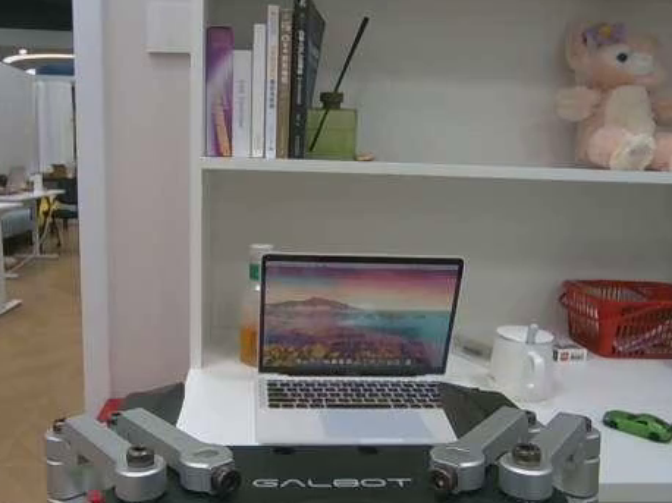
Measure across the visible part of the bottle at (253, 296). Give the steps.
True span ≈ 20.5 cm
Endpoints: (245, 363), (261, 244)
Span in pixels = sqrt((261 - 245)^2 + (363 - 244)^2) = 120 px
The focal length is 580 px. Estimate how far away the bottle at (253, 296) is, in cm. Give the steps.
Distance from the camera = focal length * true span / span in pixels = 580 * 20.5 / 120 = 99.1 cm
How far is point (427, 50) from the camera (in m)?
1.102
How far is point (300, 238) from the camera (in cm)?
115.9
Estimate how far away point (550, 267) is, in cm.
119.1
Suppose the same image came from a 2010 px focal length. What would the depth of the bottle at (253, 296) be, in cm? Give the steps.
Distance from the camera = focal length * true span / span in pixels = 2010 * 20.5 / 120 = 343.4 cm
